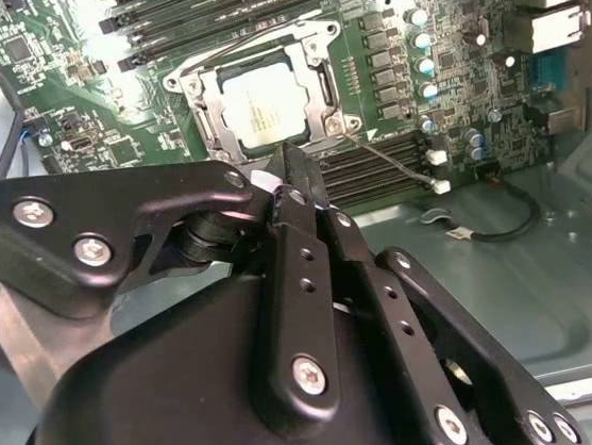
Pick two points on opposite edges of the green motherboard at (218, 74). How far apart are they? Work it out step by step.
Physical size ≈ 31.6 cm
Edges: (6, 74), (562, 74)
Apparent size = 562 − 6 = 556 px
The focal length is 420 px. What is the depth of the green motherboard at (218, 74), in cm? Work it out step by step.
Depth = focal length × physical size / apparent size = 420 × 31.6 / 556 = 23.9 cm
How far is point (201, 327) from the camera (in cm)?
7.1
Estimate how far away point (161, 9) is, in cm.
22.3
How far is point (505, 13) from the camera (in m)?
0.228
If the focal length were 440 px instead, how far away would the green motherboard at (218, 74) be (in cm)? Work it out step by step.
Depth = focal length × physical size / apparent size = 440 × 31.6 / 556 = 25.0 cm
